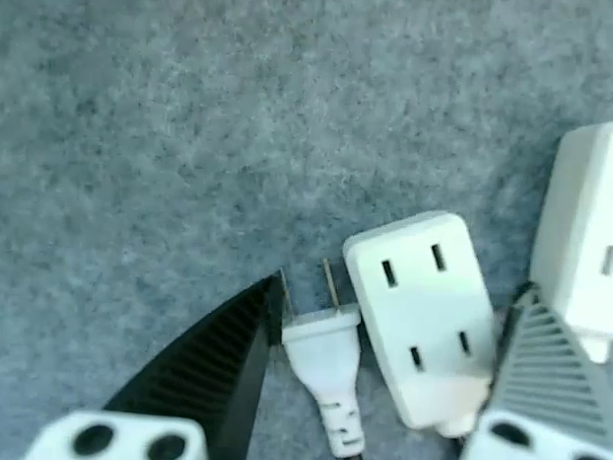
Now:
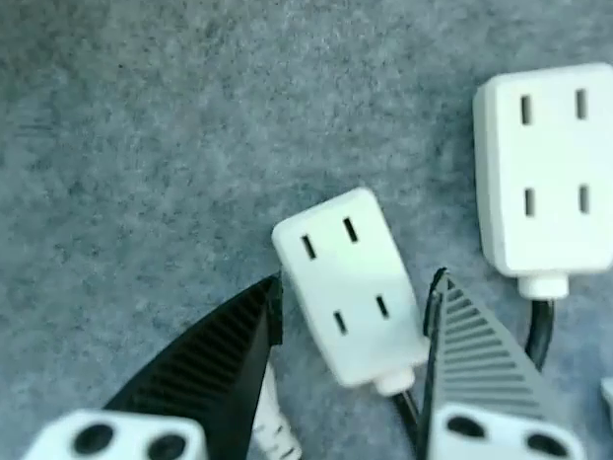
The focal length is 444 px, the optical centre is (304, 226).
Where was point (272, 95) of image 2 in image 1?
[344, 71]
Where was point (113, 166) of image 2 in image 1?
[139, 94]
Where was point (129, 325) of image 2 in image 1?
[108, 278]
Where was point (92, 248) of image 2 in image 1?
[87, 179]
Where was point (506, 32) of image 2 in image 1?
[604, 83]
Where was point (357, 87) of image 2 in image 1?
[437, 90]
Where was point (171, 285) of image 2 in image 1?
[170, 245]
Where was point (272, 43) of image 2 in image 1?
[360, 15]
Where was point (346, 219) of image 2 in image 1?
moved
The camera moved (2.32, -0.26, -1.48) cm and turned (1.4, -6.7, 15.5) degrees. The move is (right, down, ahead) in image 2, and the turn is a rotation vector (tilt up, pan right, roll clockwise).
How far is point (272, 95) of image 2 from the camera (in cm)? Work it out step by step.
Match in image 1: (344, 71)
Lens distortion: small
Corrected for the turn = (344, 71) rotated by (-1.4, 6.7, -15.5) degrees = (354, 69)
Shift in x = 354 − 272 = 82 px
Pixels from centre = 354 − 304 = 50 px
Depth = (focal length × move right − pixels from centre × move ahead) ÷ shift = (444 × 2.32 − 50 × (-1.48)) ÷ 82 = (1030.08 − (-74)) ÷ 82 = 1104.08 ÷ 82 = 13.5 cm
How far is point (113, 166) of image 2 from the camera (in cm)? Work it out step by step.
Match in image 1: (139, 94)
Lens distortion: small
Corrected for the turn = (139, 94) rotated by (-1.4, 6.7, -15.5) degrees = (170, 150)
Shift in x = 170 − 113 = 57 px
Pixels from centre = 170 − 304 = -134 px
Depth = (focal length × move right − pixels from centre × move ahead) ÷ shift = (444 × 2.32 − (-134) × (-1.48)) ÷ 57 = (1030.08 − 198.32) ÷ 57 = 831.76 ÷ 57 = 14.6 cm
